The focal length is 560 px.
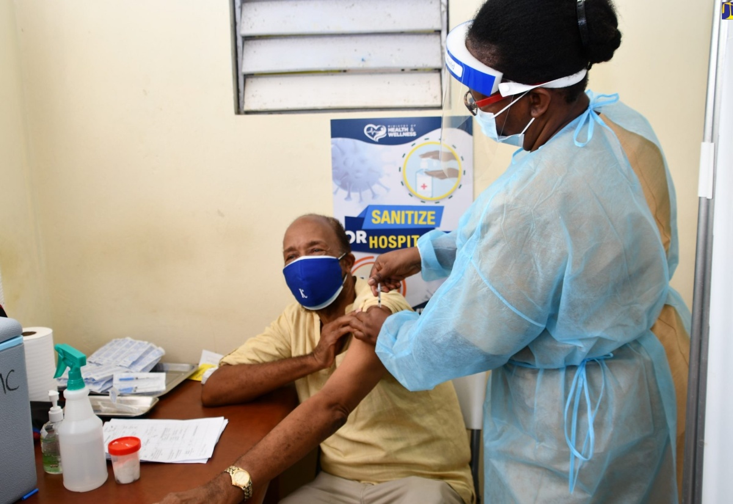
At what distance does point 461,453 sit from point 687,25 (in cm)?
154

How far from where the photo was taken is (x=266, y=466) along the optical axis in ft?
4.15

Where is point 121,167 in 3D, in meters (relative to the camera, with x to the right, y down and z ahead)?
(-0.92, -0.32, 2.11)

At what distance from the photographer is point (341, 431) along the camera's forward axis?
1631mm

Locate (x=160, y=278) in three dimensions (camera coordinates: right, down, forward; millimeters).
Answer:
(-790, 101, 2152)

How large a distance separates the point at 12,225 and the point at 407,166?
1.44m

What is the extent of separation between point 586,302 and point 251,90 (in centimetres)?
149

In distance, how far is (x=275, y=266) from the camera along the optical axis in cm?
211

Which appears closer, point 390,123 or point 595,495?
point 595,495

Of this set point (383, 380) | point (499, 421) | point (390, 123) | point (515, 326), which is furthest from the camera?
point (390, 123)

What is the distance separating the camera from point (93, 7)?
2.03 m

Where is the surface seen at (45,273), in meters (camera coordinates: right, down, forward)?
(-1.25, 0.09, 2.19)

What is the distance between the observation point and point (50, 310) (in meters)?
2.21

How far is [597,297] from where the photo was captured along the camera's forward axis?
3.34ft

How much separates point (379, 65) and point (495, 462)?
1385 millimetres

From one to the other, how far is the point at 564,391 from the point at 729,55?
643 millimetres

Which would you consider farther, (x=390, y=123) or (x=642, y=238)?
(x=390, y=123)

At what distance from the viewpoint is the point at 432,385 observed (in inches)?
46.9

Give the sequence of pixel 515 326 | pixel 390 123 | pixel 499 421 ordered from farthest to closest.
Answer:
pixel 390 123
pixel 499 421
pixel 515 326

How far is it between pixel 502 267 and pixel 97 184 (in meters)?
1.71

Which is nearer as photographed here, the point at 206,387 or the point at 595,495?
the point at 595,495

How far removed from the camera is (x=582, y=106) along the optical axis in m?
1.12

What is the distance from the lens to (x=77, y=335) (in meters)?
2.20
